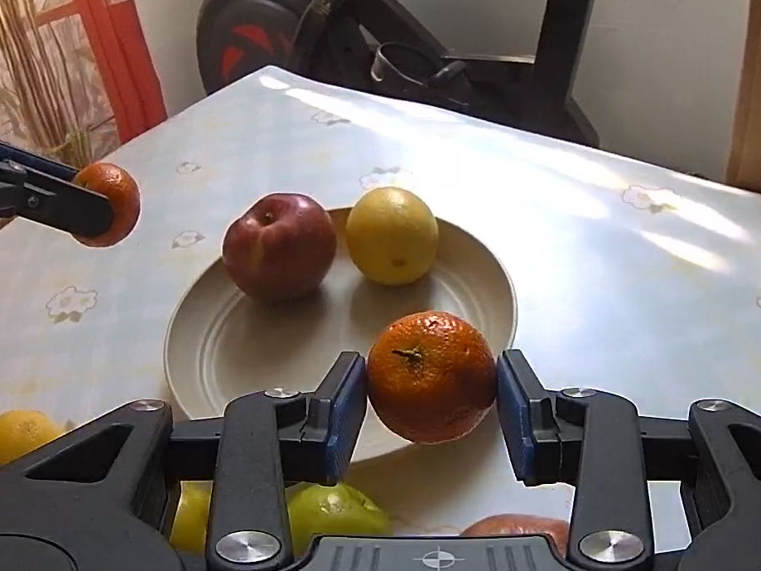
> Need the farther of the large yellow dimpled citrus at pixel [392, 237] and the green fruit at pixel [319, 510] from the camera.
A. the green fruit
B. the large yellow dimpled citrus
B
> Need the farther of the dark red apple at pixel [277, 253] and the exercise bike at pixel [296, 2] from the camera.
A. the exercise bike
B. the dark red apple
A
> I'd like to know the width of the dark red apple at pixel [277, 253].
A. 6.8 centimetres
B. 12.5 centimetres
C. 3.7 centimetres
A
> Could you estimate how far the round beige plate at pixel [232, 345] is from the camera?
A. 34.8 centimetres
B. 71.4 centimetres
A
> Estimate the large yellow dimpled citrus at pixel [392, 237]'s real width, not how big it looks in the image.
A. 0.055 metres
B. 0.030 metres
A
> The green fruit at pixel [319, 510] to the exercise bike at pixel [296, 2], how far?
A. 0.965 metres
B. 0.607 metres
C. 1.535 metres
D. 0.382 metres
A
